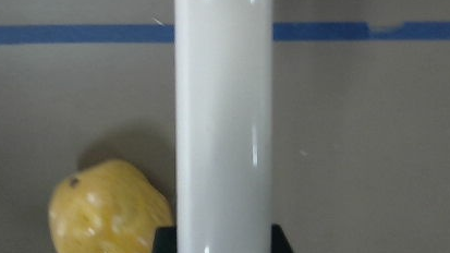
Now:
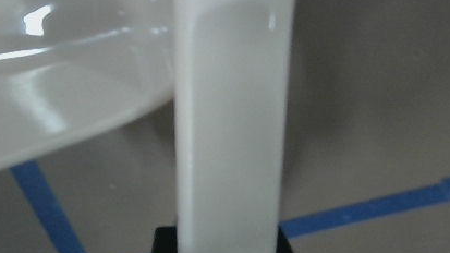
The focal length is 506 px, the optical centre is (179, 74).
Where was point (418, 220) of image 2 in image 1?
out of view
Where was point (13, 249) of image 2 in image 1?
out of view
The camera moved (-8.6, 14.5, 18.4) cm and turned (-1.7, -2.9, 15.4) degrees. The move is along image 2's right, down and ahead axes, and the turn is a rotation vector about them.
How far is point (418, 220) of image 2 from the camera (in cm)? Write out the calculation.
Match in image 1: out of view, so can't triangulate
Depth ≈ 18.5 cm
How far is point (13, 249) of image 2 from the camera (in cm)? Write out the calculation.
Match in image 1: out of view, so can't triangulate
Depth ≈ 18.5 cm
